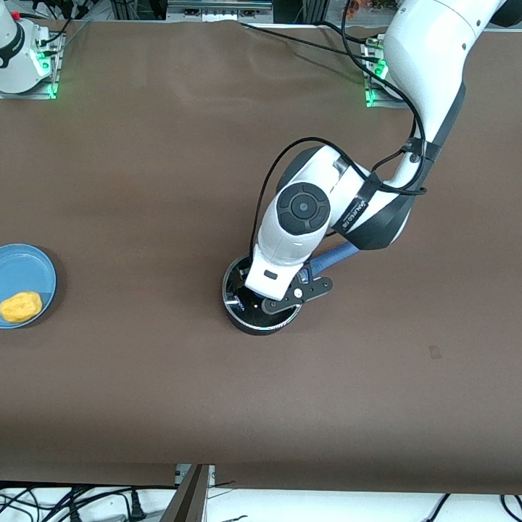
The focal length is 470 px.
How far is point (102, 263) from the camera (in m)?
1.110
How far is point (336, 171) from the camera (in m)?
0.648
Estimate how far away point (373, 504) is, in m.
0.951
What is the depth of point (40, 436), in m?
0.987
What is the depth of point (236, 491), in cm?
94.9
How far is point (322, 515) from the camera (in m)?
0.944
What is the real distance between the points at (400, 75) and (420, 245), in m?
0.588
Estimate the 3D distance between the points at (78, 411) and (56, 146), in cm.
65.7
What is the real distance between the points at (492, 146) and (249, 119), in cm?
62.3
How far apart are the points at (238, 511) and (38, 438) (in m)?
0.436
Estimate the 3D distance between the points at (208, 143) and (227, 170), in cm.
9.2
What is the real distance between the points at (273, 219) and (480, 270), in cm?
73.8
